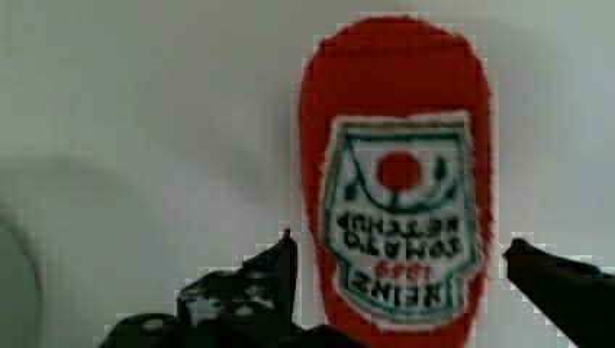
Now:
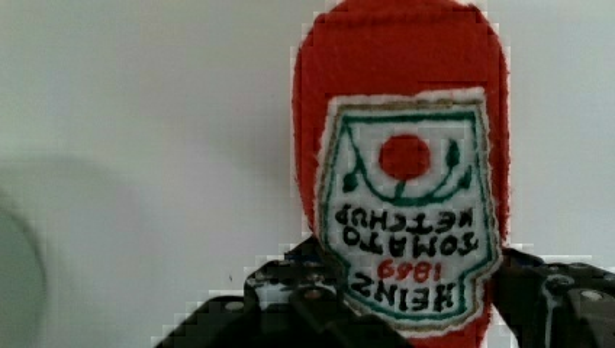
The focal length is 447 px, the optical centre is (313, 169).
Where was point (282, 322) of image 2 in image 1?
on the gripper
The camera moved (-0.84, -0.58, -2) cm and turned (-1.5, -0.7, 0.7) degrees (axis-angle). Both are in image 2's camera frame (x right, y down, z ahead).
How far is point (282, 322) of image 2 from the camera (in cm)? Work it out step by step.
Match in image 1: it moves with the camera, so can't triangulate
Estimated depth ≈ 10.6 cm
